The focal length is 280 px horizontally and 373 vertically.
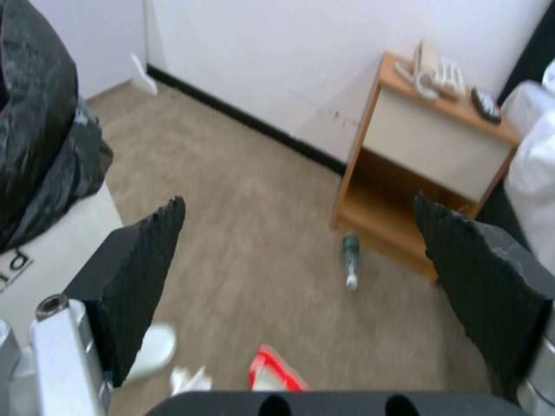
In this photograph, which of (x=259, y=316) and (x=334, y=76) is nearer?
(x=259, y=316)

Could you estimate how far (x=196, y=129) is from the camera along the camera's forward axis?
1.253 metres

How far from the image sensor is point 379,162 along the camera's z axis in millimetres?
1172

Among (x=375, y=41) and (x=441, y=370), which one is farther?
(x=375, y=41)

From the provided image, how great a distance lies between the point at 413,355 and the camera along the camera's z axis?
0.815m

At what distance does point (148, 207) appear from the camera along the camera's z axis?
914mm

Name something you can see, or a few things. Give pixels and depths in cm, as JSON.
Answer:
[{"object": "wrapper", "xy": [271, 372], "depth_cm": 65.0}]

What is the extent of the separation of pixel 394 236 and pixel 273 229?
0.438 m

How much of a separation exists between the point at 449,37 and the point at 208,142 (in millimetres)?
955

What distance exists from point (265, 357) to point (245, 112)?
3.014 feet

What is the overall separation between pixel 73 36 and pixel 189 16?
1.496 ft

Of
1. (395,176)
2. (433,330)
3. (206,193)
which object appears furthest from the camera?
(395,176)

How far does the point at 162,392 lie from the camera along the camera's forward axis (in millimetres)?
607

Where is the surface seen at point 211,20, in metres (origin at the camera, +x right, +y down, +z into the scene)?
(-0.297, -0.623, 1.232)

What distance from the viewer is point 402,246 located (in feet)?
3.274

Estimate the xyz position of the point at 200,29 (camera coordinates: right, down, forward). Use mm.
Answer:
(-355, -608, 1264)

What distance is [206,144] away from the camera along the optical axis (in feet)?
3.935

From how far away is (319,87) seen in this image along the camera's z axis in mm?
1188
